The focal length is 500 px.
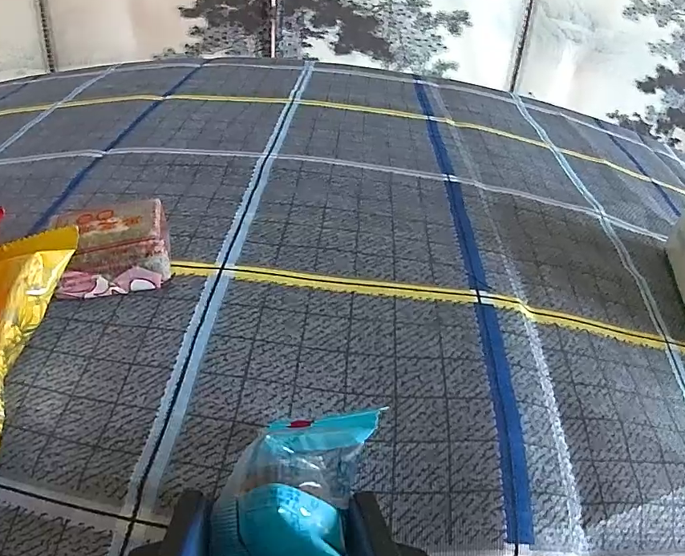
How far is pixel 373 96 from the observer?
0.397 meters

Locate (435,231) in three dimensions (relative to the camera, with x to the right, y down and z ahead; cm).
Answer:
(4.5, -2.3, 23.5)

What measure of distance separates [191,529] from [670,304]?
0.253 metres

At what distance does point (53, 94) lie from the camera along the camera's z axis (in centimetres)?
39.1

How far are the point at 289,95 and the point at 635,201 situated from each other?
27.7 cm

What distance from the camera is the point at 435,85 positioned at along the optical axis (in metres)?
0.453

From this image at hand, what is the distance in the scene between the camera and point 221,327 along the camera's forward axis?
0.169m

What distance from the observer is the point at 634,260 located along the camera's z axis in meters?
0.251

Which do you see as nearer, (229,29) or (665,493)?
(665,493)

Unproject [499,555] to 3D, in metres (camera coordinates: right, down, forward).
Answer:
(0.044, 0.071, 0.111)

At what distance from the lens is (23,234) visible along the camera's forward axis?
207 mm

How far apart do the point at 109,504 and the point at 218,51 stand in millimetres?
936

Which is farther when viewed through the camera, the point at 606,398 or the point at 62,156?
the point at 62,156

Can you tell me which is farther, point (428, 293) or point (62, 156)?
point (62, 156)

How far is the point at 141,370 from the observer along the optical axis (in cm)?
15.1

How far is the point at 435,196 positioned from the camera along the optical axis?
0.264 m

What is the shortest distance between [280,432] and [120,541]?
54mm

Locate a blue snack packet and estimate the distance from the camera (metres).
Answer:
(289, 518), 0.089 metres
